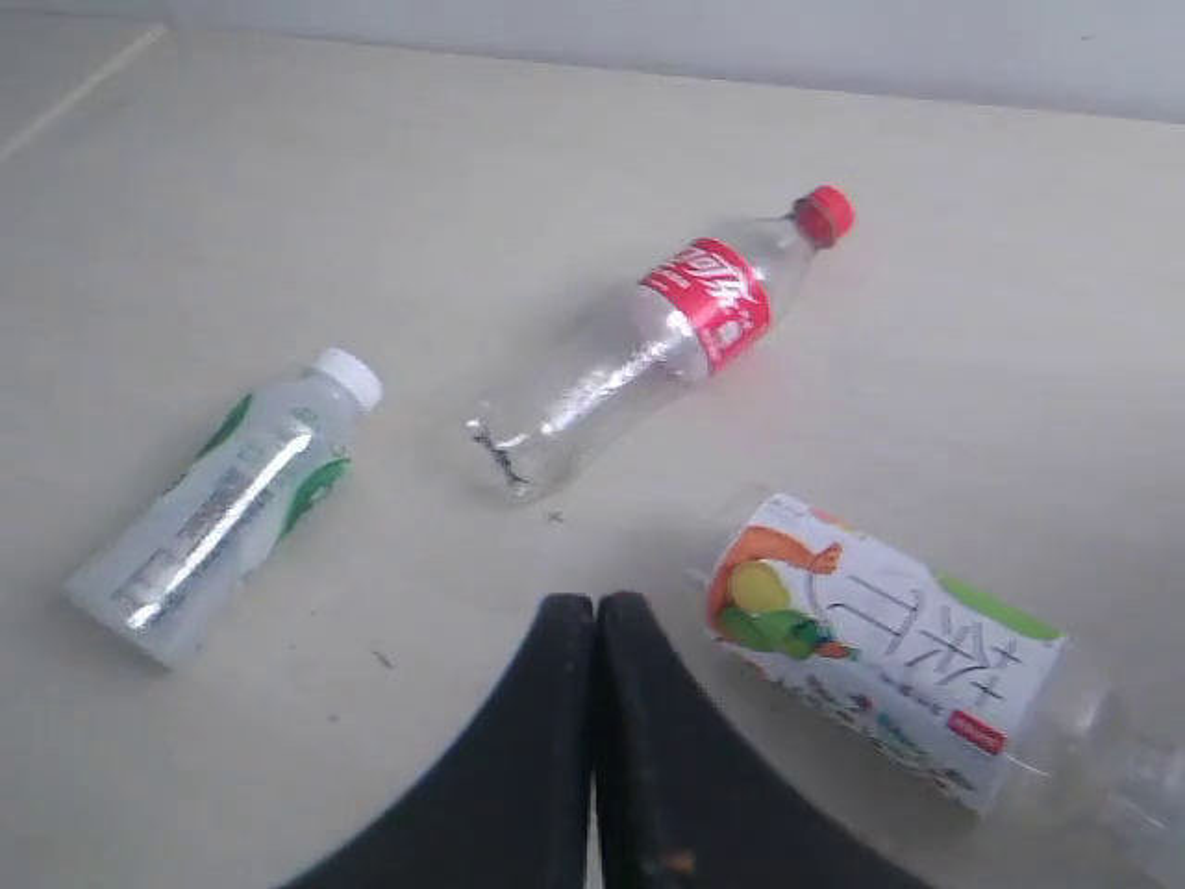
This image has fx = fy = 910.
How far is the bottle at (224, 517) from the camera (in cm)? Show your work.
Actual size: about 17.4 cm
Edges: (115, 631), (369, 368)
Size in pixels = sqrt((369 - 115)^2 + (631 - 368)^2) = 366 px
Distance = focal length * actual size / size in pixels = 910 * 17.4 / 366 = 43.3 cm
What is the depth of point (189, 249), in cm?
67.6
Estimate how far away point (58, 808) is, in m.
0.41
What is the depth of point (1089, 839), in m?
0.32
